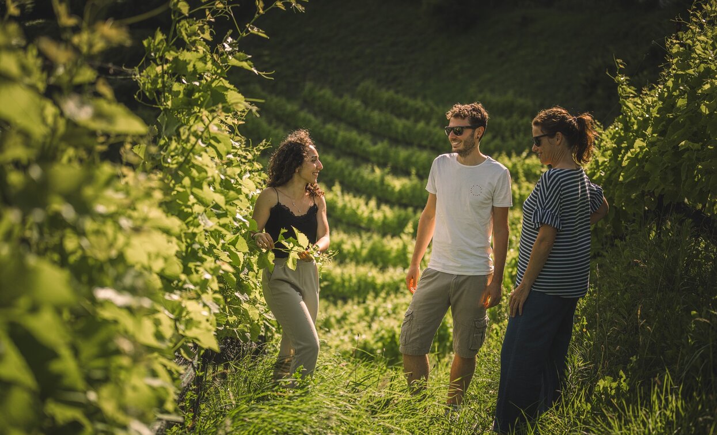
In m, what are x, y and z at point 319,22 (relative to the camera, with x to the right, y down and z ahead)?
(-2.05, -10.33, 30.78)

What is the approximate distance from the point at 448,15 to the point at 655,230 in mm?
26043

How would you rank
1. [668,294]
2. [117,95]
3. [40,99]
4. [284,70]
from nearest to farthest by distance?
1. [40,99]
2. [668,294]
3. [117,95]
4. [284,70]

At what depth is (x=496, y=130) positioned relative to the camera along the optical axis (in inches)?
745

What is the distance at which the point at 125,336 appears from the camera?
145 cm

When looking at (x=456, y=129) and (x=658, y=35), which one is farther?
(x=658, y=35)

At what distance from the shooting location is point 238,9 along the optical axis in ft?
94.8

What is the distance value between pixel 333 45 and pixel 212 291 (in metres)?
27.9

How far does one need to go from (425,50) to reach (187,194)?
2737 cm

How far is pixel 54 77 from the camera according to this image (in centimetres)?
139

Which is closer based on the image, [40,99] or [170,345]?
[40,99]

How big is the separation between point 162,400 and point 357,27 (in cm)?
3065

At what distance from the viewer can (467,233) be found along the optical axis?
3.62 m

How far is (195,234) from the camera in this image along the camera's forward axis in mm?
2156

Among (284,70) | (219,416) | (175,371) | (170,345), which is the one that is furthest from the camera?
(284,70)

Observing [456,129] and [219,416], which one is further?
[456,129]

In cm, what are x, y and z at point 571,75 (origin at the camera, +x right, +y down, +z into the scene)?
(810, -540, 2211)

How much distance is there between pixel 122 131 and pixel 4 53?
10.8 inches

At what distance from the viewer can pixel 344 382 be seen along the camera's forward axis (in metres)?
3.23

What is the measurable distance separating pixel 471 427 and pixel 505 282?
2.92m

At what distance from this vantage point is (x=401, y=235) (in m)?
12.2

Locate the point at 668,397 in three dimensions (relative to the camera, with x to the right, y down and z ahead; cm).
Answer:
(131, 76, 245)

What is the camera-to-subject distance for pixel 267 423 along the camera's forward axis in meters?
2.28
